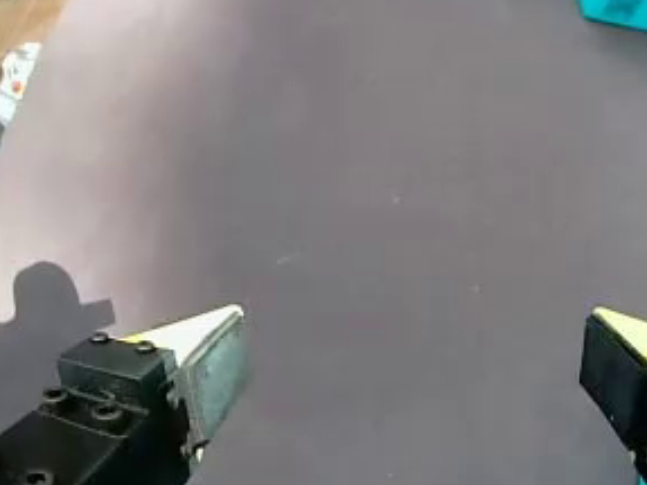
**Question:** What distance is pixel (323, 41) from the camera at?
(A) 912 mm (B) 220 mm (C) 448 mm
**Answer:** C

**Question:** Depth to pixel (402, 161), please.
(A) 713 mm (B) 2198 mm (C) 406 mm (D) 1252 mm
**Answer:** C

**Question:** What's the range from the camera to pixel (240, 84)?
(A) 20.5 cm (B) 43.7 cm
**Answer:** B

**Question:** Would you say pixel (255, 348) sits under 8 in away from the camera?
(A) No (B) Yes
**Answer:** A

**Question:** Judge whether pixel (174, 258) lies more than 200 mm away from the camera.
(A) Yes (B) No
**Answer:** A

